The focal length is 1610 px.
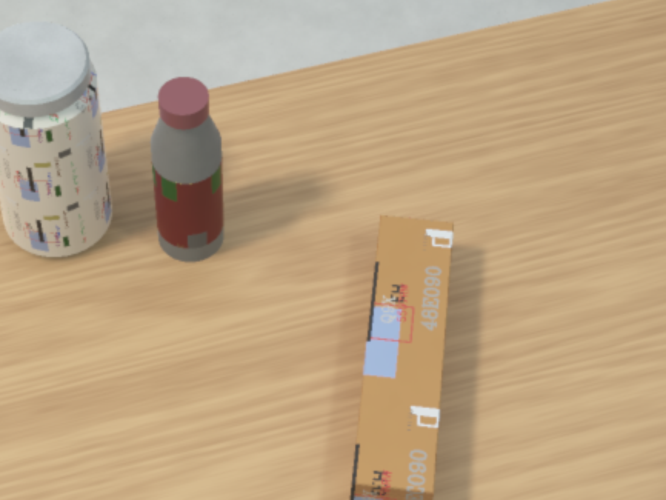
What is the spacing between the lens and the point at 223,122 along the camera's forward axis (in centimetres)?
111.1

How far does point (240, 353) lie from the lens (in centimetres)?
100.1

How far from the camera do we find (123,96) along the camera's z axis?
7.470ft

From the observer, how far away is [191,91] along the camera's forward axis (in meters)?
0.944

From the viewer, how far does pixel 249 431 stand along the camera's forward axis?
96.8cm

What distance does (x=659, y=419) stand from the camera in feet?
3.233
